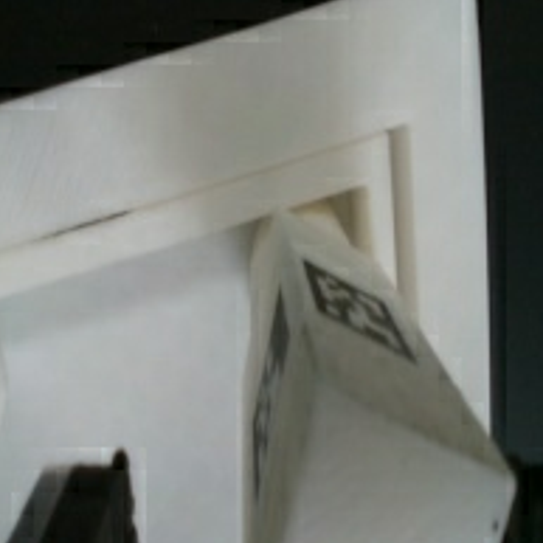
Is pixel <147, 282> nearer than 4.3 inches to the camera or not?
No
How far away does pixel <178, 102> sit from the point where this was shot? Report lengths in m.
0.113 meters
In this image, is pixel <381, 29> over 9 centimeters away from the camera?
Yes
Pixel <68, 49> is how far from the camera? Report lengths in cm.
13.6 centimeters
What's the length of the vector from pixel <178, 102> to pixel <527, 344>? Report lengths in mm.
132 millimeters
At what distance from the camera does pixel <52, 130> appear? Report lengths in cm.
11.3 centimeters
